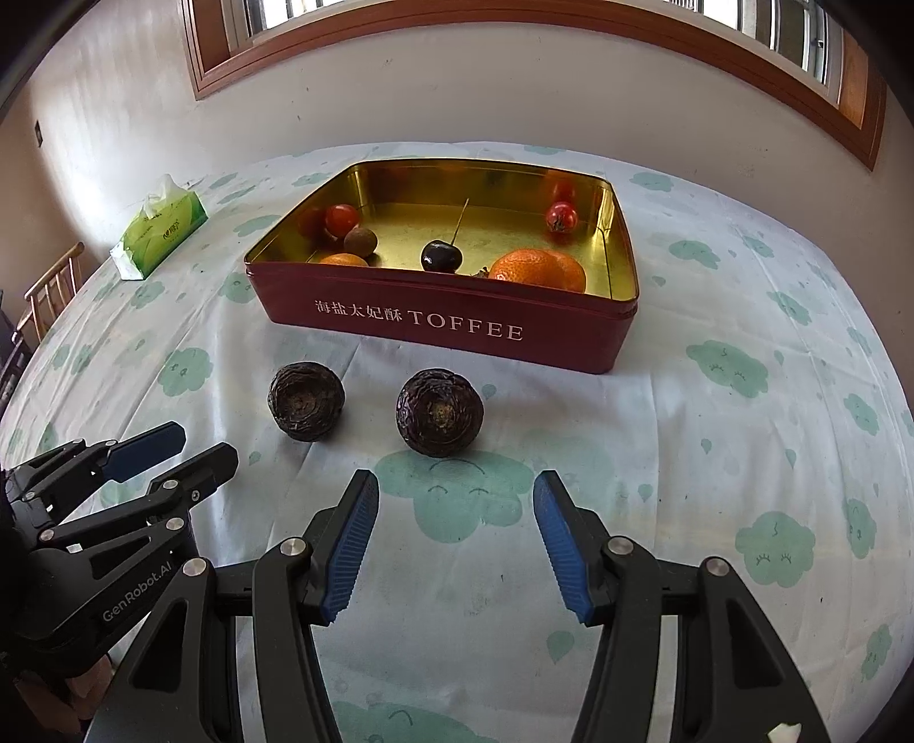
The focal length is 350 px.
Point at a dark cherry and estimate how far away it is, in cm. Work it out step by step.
Pixel: (441, 258)
Endpoints: (420, 255), (462, 258)
Size in pixels = √((462 - 420)² + (258 - 255)²) = 42 px
Actual size ≈ 2.8 cm
Depth = focal length × actual size / size in pixels = 350 × 2.8 / 42 = 23.3 cm
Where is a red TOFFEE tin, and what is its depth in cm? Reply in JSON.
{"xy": [457, 326], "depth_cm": 18.2}
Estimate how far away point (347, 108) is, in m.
0.509
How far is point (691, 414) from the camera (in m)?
0.164
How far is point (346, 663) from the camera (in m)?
0.106
